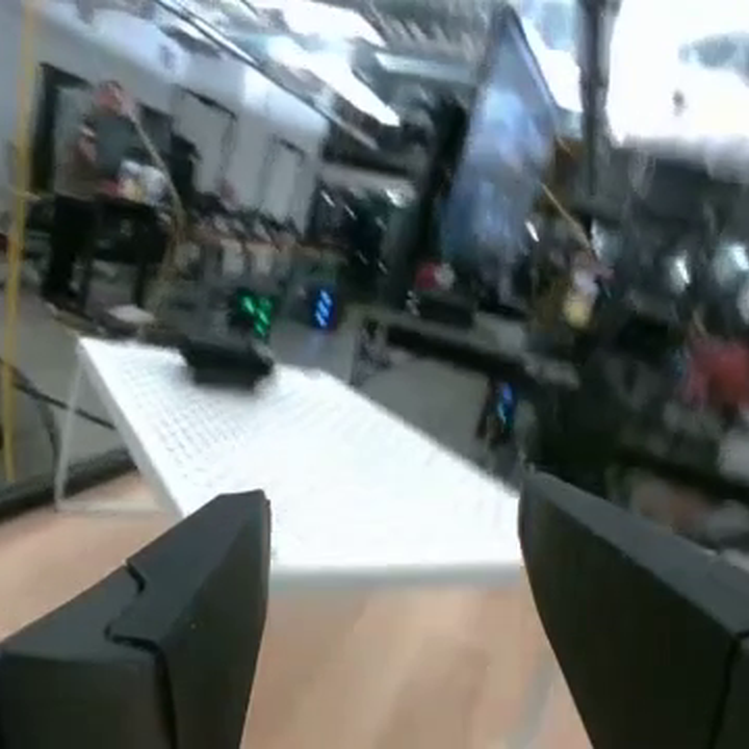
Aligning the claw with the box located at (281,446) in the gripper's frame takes 0.04 m to the left and 0.11 m down.
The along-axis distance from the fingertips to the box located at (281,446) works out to 0.25 m.
